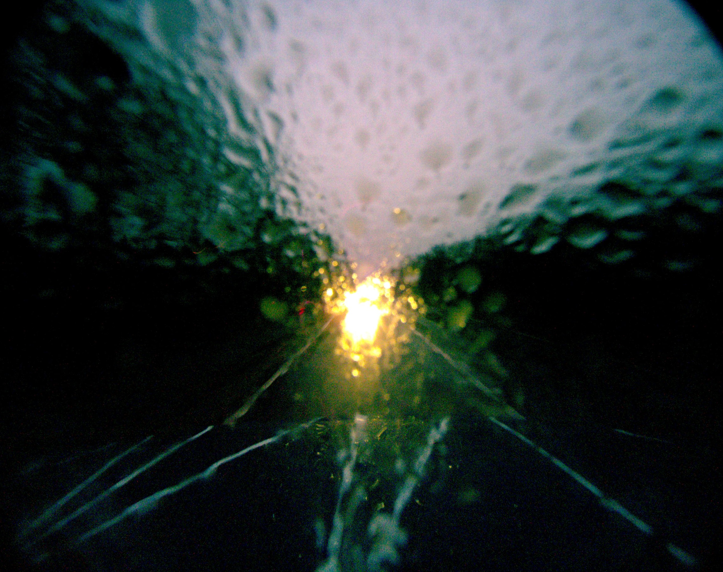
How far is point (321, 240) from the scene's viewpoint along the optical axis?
54513mm

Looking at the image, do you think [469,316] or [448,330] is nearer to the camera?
[448,330]

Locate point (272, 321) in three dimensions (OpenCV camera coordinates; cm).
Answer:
(-521, 185, 1470)

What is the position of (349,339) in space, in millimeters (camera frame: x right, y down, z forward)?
(-415, 1630, 8174)

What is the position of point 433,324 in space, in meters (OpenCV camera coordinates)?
(2.99, 1.52, 10.83)

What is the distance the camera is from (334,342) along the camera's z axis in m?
7.82

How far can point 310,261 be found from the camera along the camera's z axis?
47.8 metres

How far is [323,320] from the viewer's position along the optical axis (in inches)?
537

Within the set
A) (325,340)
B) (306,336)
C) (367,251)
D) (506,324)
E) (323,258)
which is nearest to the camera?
(367,251)

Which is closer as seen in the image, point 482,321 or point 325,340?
point 325,340

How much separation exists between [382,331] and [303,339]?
2.89 meters

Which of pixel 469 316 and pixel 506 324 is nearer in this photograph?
pixel 506 324

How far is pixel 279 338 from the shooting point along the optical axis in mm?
8809

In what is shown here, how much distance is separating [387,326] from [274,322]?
703 centimetres

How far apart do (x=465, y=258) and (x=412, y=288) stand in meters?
29.4

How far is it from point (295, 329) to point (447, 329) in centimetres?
612

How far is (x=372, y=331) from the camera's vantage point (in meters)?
9.38

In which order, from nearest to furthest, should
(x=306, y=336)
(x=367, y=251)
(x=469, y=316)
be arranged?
(x=367, y=251) < (x=306, y=336) < (x=469, y=316)

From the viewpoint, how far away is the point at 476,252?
2994cm

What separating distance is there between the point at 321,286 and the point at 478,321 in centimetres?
5528

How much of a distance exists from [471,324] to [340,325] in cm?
568

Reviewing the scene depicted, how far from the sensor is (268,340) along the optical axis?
9.23 m

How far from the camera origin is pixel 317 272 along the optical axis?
54355 millimetres
